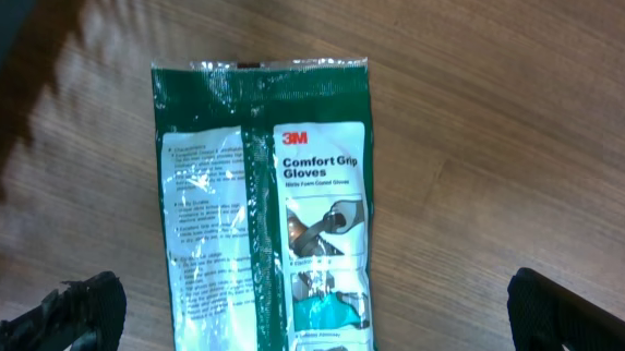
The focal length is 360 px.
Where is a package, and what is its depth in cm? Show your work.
Pixel: (264, 123)
Edges: (162, 214), (372, 209)
Span in the image = sqrt((372 - 162)^2 + (214 - 209)^2) = 210 px
Real span: about 13.5 cm
Distance from the camera = focal length * real span / span in the image = 360 * 13.5 / 210 = 23.1 cm
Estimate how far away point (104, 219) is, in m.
0.22
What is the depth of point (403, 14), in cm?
26.1
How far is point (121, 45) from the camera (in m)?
0.23
